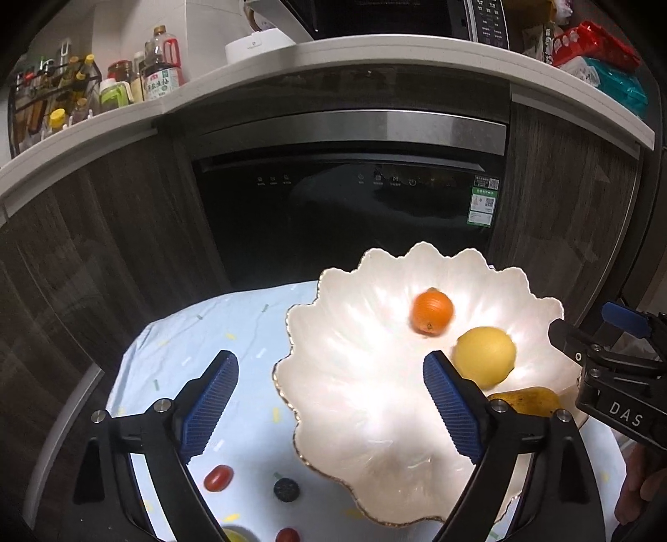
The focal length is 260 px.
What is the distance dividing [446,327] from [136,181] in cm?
57.0

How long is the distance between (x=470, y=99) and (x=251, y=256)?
536 mm

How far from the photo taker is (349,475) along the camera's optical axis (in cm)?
13.1

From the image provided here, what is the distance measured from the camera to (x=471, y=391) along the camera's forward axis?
0.075m

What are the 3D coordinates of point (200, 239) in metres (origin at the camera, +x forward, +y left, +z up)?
(0.567, 0.320, 0.109)

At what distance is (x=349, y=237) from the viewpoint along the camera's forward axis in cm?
46.6

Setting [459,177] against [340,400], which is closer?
[340,400]

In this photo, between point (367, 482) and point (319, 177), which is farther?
point (319, 177)

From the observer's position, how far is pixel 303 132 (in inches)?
14.05

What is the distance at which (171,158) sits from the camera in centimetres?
43.0

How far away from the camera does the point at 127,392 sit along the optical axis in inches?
8.50

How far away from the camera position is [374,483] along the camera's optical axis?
0.133 meters

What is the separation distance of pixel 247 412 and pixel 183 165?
51.3 cm

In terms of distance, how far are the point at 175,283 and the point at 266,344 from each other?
379 millimetres

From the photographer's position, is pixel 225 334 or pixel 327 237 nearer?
pixel 225 334

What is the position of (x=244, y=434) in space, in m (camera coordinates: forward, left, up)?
(0.197, 0.079, -0.138)

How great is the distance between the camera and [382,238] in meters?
0.446

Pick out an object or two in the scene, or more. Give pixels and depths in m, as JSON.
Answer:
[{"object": "yellow lemon", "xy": [485, 355], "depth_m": 0.182}, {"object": "white scalloped bowl", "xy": [359, 375], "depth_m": 0.234}, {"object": "brownish-yellow mango", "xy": [525, 400], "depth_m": 0.149}, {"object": "dark round berry", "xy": [287, 489], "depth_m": 0.151}, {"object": "cloth", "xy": [188, 359], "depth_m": 0.262}, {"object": "cherry tomato", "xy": [218, 478], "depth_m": 0.152}]
